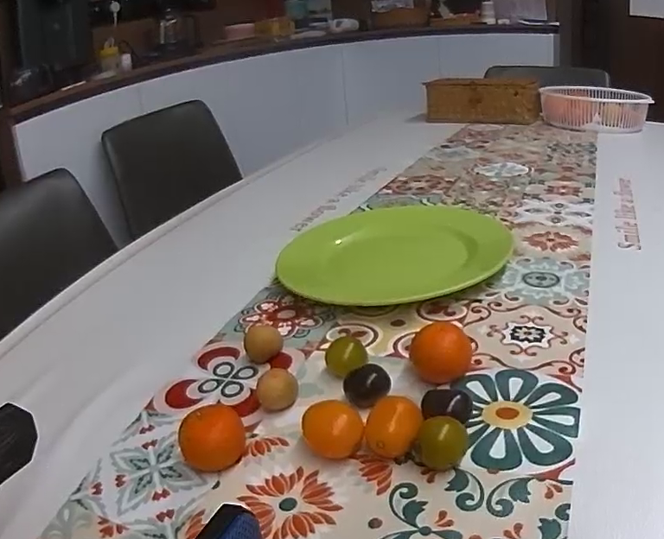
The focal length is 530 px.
What's the distance to pixel (x=42, y=334) from the camera position? A rough figure will do. Tell me briefly.
The range from the camera to pixel (x=42, y=334) is 21 inches.
how far between pixel (x=265, y=74) and pixel (x=587, y=32)
A rough figure will do. Tell me briefly.
Straight-line distance, pixel (x=265, y=74) to pixel (x=587, y=32): 59 inches.
Which of the two, pixel (x=275, y=105) or pixel (x=205, y=311), is further from the camera? Use a full sentence.
In terms of distance to the camera, between pixel (x=275, y=105) and pixel (x=205, y=311) the larger belongs to pixel (x=275, y=105).
Where along the depth axis is the empty green plate at (x=395, y=254), counting from the camera? A rough figure will do. Use a full sentence.
In camera coordinates, the empty green plate at (x=395, y=254) has a depth of 20 inches.
